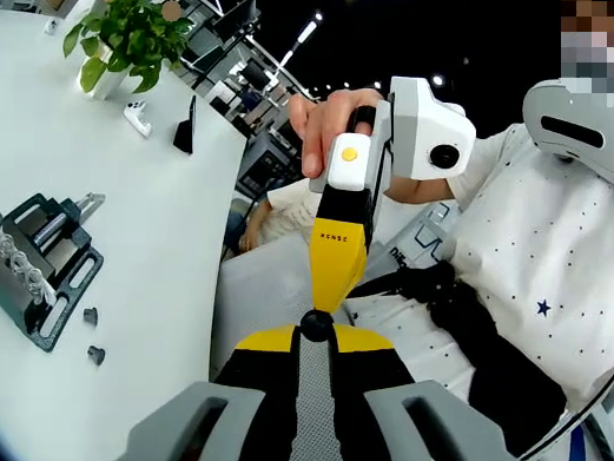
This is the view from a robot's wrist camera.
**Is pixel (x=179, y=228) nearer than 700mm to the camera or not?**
yes

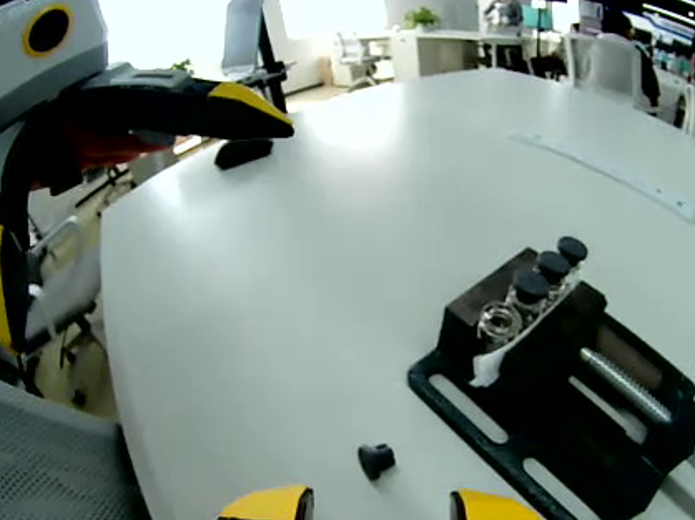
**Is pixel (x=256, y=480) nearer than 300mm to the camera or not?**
yes

